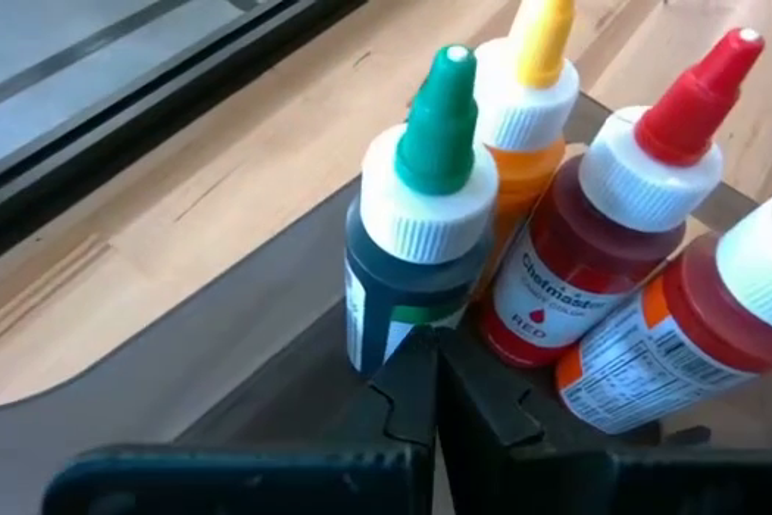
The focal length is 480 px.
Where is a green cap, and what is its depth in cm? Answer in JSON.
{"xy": [434, 146], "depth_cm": 8.5}
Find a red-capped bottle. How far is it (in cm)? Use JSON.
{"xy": [605, 233], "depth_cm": 11.5}
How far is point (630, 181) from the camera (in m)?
0.105
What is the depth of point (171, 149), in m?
0.219
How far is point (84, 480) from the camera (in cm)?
3.5
